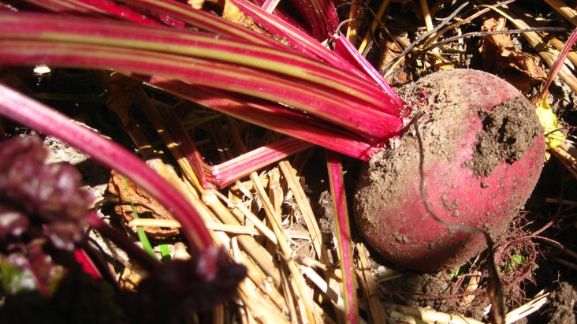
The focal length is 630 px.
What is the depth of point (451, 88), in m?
0.273
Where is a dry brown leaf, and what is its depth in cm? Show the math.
Pixel: (509, 57)
Endpoints: (482, 27), (533, 83)
Apparent size = sqrt((533 - 482)^2 + (83 - 27)^2) = 76 px
Physical size ≈ 3.7 cm
Depth = focal length * physical size / apparent size = 630 * 3.7 / 76 = 30.7 cm
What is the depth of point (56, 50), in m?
0.184
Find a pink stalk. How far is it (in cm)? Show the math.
Pixel: (278, 120)
Endpoints: (161, 85), (381, 150)
Apparent size = sqrt((381 - 161)^2 + (150 - 85)^2) = 229 px
Physical size ≈ 9.6 cm
Depth = focal length * physical size / apparent size = 630 * 9.6 / 229 = 26.4 cm
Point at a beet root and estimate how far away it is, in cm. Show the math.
Pixel: (453, 172)
Endpoints: (385, 258), (513, 87)
Apparent size = sqrt((513 - 385)^2 + (258 - 87)^2) = 214 px
Physical size ≈ 9.1 cm
Depth = focal length * physical size / apparent size = 630 * 9.1 / 214 = 26.8 cm
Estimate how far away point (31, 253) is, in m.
0.199
